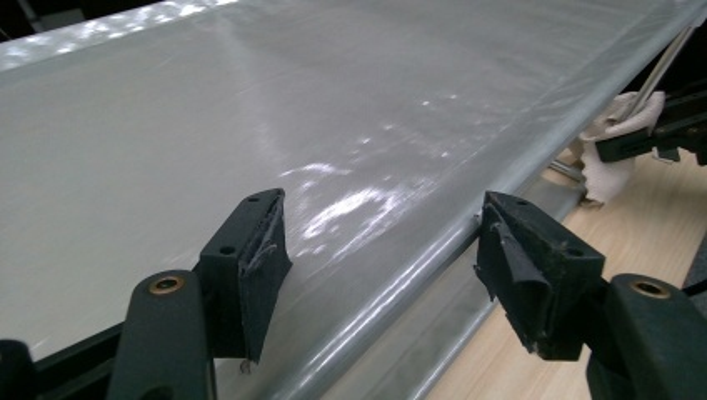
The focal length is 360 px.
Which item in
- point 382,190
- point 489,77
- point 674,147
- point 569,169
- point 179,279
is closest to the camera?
point 179,279

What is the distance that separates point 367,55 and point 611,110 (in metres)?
0.251

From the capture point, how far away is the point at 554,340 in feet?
0.244

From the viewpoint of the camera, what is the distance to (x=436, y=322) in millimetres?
286

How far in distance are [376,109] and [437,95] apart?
41mm

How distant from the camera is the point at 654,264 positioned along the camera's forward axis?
0.319 m

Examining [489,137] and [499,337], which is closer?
[489,137]

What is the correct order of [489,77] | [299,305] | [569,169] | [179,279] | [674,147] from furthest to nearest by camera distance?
1. [569,169]
2. [674,147]
3. [489,77]
4. [299,305]
5. [179,279]

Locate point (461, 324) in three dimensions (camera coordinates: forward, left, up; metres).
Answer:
(0.284, -0.084, -0.097)

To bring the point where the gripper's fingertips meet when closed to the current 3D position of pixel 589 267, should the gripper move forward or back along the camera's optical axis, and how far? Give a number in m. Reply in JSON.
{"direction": "back", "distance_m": 0.044}

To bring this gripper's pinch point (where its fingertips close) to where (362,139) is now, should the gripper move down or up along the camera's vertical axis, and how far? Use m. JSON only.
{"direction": "up", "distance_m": 0.041}

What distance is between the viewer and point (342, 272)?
116 millimetres

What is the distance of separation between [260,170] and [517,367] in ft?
0.745

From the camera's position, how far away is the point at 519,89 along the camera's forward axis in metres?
0.224

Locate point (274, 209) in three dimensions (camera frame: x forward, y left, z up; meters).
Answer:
(0.094, 0.021, -0.002)

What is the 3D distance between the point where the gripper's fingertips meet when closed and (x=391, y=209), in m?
0.046

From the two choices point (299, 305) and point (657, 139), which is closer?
point (299, 305)

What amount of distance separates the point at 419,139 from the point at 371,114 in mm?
37

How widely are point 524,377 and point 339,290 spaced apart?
0.220 m

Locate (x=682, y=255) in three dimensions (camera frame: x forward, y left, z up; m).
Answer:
(0.325, -0.298, -0.050)

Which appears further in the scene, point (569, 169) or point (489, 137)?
point (569, 169)

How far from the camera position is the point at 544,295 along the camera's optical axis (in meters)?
0.073

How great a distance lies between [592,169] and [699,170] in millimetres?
161

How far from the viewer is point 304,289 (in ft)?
0.358

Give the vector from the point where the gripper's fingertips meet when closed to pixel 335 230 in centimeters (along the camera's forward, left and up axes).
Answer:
(3.4, 1.7, -0.5)

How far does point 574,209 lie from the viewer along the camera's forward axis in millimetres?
365

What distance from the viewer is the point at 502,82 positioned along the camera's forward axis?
9.10 inches
